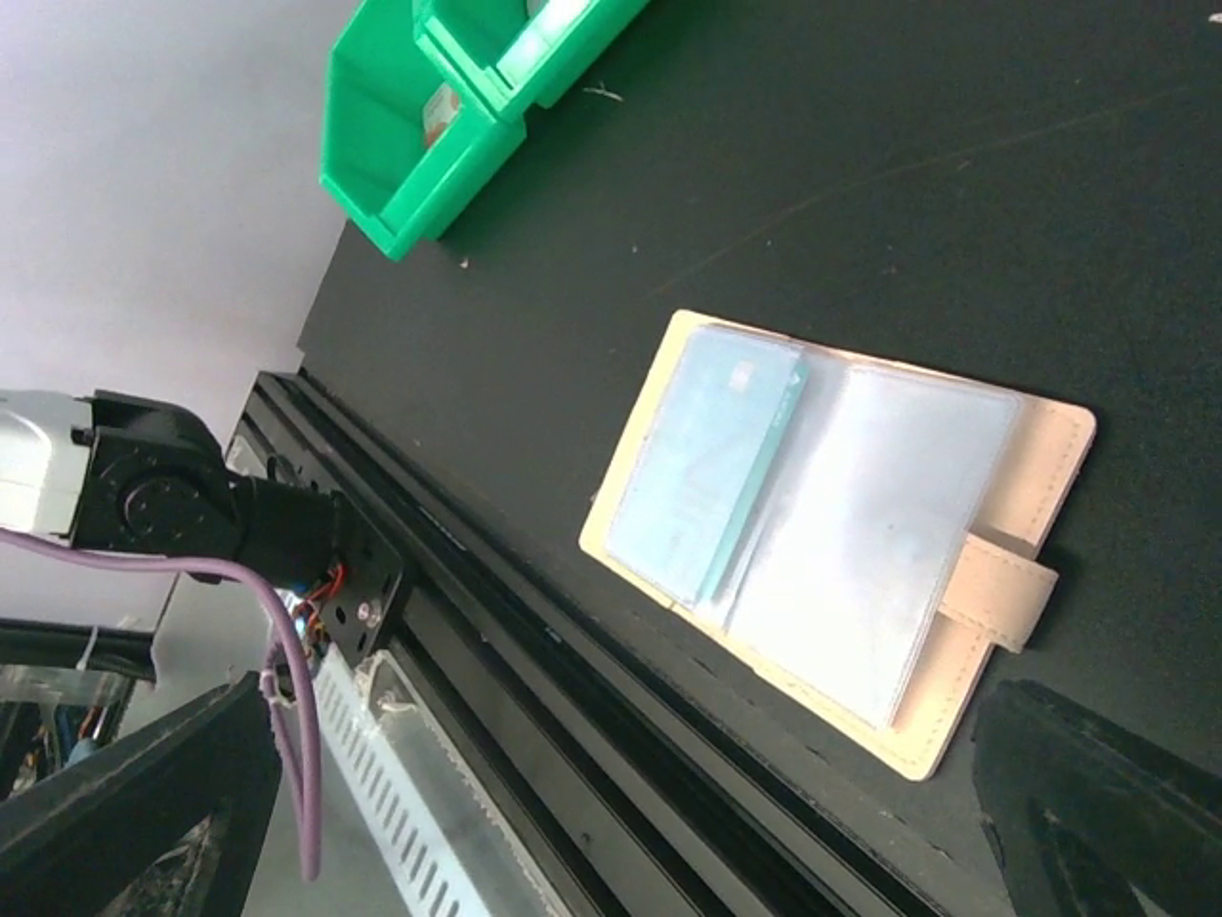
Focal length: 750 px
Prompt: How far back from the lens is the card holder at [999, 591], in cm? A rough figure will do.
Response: around 18 cm

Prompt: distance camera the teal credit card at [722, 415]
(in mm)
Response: around 264 mm

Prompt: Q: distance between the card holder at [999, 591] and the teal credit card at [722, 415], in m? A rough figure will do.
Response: around 0.11 m

